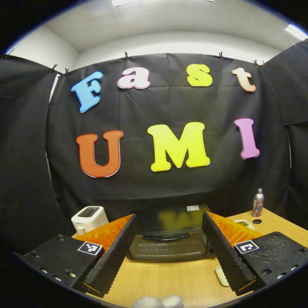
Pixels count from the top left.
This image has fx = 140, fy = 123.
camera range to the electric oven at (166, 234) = 0.303 m
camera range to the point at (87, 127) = 0.761 m
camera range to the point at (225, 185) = 0.689 m
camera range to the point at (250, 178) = 0.678 m
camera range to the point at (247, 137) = 0.691 m
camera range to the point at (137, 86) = 0.760 m
